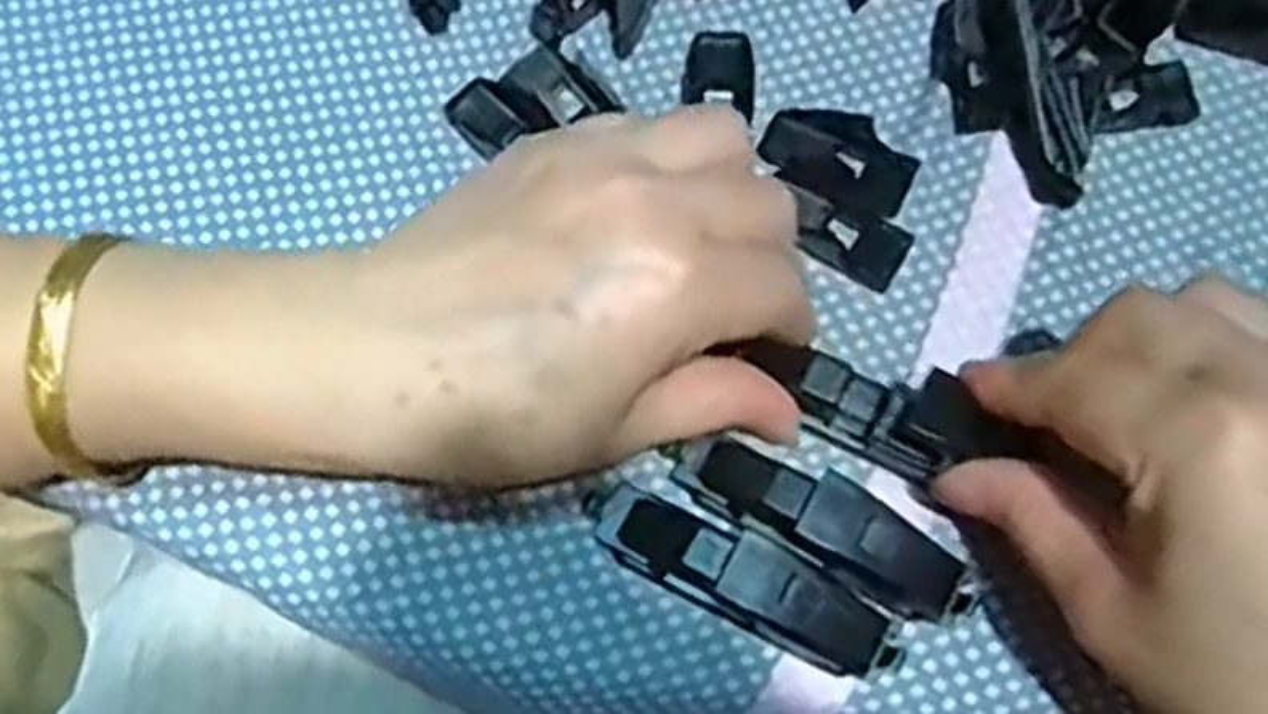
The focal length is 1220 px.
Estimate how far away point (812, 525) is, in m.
0.281
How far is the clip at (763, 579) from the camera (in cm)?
28.8
